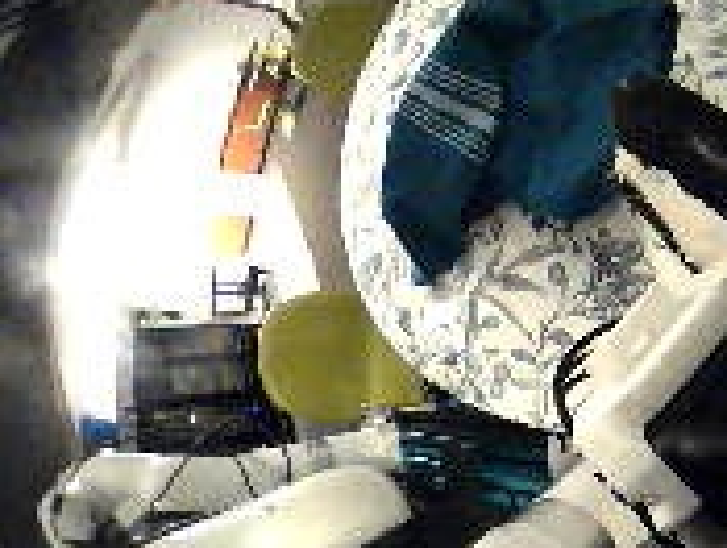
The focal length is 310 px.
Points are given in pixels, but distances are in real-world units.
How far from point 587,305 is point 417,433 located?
15.61 inches

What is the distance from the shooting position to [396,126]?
0.338m

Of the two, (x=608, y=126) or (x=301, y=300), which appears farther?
(x=301, y=300)

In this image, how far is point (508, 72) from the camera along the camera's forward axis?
25.7 cm

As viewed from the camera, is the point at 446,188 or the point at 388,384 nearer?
the point at 446,188

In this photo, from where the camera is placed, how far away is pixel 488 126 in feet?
0.886

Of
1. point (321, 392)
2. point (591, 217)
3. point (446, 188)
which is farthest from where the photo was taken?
point (321, 392)

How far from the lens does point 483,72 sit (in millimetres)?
259

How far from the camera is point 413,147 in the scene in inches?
12.84

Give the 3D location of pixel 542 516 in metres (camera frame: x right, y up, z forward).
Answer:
(0.113, -0.162, 0.147)

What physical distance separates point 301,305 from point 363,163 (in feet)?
1.931

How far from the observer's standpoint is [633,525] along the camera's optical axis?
11.8 cm

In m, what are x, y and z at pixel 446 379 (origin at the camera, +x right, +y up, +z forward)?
(0.101, -0.132, 0.373)

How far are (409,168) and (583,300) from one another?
0.215 metres

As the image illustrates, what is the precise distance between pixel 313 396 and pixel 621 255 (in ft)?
3.337

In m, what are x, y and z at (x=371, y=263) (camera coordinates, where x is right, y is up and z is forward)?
(0.013, 0.018, 0.556)

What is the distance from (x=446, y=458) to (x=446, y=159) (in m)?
0.433

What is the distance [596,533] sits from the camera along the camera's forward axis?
0.393ft

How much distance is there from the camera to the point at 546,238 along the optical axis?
0.273 m

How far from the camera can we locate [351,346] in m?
1.112

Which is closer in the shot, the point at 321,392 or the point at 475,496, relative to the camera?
the point at 475,496

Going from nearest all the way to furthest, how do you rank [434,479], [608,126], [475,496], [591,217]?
[608,126] < [591,217] < [475,496] < [434,479]

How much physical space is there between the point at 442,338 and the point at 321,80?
51.76 inches
